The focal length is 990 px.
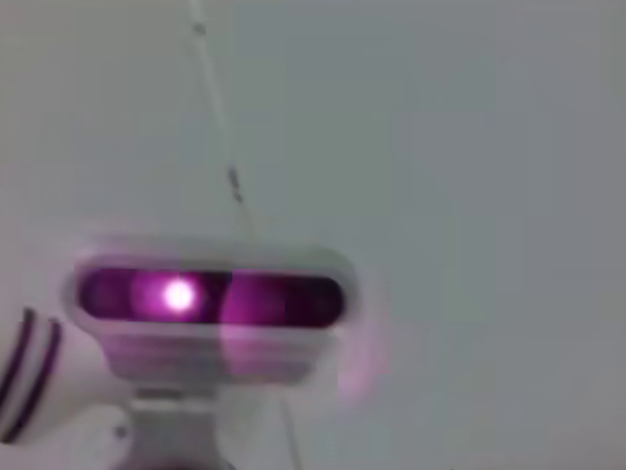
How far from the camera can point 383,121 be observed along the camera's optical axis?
0.718m

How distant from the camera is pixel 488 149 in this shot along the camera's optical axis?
736 millimetres

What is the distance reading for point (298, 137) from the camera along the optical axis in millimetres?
707

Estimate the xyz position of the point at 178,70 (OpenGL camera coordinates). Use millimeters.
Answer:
(-91, 112, -686)

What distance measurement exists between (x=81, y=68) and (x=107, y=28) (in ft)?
0.103

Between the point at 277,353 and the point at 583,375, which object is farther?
the point at 583,375

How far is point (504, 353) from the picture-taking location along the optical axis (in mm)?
754

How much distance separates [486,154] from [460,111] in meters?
0.037

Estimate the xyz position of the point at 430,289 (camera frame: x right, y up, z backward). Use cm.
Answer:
(8.7, -4.0, -73.7)

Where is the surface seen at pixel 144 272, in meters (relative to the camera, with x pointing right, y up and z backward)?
(-0.047, -0.011, -0.276)

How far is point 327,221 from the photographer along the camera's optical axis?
0.717 m

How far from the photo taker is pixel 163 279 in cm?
27.6

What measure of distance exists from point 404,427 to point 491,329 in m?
0.099

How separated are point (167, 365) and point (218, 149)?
42.0 cm

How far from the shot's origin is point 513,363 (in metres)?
0.756

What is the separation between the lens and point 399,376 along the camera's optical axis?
739 mm

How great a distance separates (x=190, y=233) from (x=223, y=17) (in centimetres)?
14.9

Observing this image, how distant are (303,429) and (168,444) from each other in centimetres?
44.1

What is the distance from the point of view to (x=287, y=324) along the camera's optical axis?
0.913ft

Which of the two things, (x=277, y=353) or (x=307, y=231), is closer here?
(x=277, y=353)
